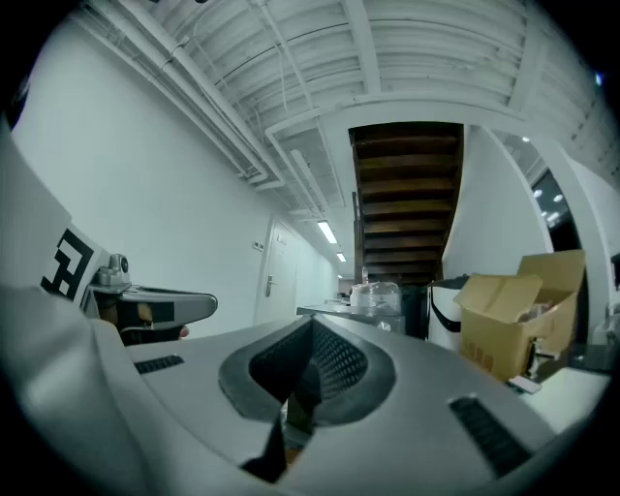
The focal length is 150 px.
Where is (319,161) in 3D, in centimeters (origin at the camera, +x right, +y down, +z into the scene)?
(10.6, -113.9, 178.8)

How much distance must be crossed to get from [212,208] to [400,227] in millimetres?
2241

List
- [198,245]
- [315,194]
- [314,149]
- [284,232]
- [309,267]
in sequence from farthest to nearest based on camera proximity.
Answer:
[309,267], [284,232], [315,194], [314,149], [198,245]

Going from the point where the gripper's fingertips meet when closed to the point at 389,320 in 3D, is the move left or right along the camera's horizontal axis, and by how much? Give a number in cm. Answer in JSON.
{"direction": "right", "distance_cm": 37.8}

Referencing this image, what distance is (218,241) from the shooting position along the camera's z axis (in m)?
1.370

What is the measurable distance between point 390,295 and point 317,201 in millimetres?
1768

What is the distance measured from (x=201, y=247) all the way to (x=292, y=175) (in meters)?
1.532

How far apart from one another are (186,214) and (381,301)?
2041mm

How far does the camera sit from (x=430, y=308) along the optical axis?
47.81 inches

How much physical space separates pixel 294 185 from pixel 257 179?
66.7cm

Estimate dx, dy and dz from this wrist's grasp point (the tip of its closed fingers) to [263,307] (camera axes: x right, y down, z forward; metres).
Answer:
(-0.675, 0.831, 1.851)

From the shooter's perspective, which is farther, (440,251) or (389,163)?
(440,251)

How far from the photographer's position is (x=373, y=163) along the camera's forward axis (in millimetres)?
1393

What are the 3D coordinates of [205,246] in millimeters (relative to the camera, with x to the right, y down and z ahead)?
(-1018, 2, 1230)

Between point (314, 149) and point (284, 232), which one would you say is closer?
point (314, 149)

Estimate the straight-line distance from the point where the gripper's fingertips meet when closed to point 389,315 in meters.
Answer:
0.702

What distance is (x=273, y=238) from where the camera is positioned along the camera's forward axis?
7.494 feet

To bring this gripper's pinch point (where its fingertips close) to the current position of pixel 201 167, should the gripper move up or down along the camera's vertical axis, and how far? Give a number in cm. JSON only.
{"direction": "up", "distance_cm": 84.5}

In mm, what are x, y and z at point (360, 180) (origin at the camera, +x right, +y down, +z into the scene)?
(589, -782, 1599)

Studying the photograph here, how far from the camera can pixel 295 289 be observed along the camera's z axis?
2876 millimetres

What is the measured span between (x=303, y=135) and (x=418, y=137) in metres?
1.227

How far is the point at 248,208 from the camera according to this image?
179.0cm

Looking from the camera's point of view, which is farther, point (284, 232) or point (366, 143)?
point (284, 232)

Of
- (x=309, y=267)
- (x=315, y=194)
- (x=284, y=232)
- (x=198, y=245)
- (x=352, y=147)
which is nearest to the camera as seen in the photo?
(x=198, y=245)

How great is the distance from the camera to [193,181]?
3.562 feet

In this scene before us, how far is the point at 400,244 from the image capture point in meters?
1.897

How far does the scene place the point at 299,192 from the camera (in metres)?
2.328
